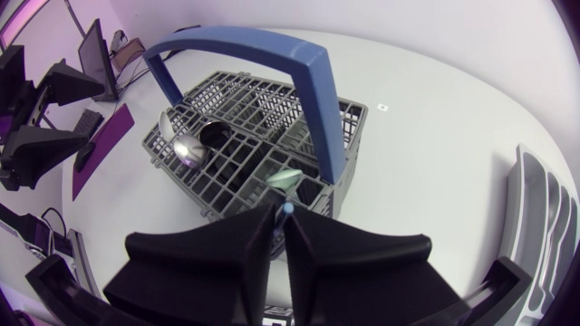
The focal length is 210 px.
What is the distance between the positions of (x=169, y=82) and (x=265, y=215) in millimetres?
214

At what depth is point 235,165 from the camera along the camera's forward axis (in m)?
0.154

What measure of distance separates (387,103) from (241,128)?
0.892ft

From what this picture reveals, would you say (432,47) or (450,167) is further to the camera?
(432,47)

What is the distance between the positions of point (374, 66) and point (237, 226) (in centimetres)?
45.0

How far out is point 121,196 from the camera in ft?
1.106

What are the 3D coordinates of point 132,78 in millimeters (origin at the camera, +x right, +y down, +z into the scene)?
(-740, -369, 780)

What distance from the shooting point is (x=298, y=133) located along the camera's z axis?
16.9 cm

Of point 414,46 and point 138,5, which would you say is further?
point 138,5

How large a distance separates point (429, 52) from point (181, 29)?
112.1 cm

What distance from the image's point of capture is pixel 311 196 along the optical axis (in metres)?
0.134

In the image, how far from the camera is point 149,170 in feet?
1.174

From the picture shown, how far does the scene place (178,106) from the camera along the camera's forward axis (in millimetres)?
232

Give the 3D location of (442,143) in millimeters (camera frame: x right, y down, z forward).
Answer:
(253, -14, 253)

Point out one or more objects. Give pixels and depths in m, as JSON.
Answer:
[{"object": "metal spoon", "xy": [189, 150], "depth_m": 0.162}, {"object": "pale green utensil", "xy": [283, 177], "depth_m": 0.123}]

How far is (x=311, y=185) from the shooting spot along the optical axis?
128mm

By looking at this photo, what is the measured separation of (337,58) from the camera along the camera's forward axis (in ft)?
1.429

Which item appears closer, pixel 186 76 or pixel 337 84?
pixel 337 84
